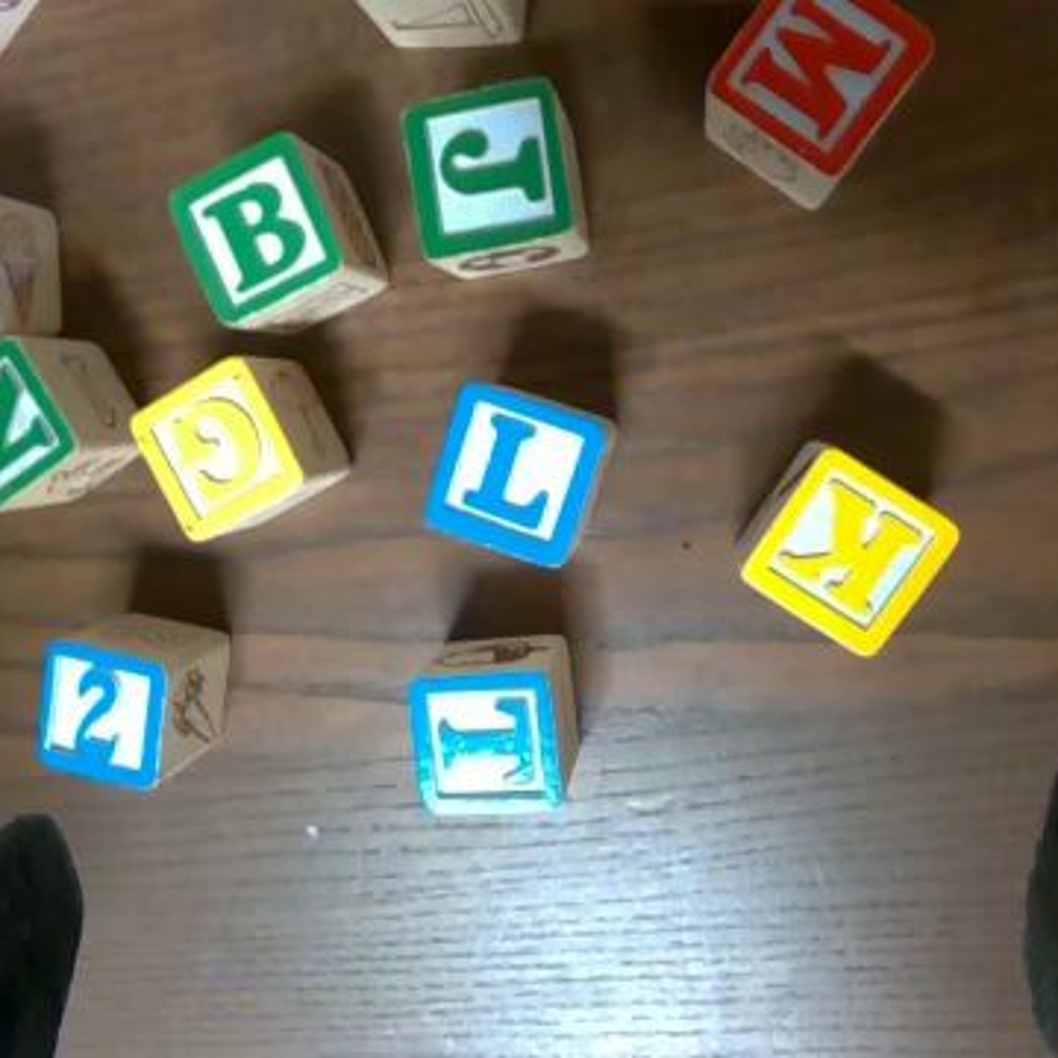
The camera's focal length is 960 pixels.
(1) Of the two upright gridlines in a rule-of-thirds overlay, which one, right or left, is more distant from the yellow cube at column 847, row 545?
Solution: left
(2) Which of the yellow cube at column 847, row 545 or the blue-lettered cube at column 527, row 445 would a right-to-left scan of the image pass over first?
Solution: the yellow cube
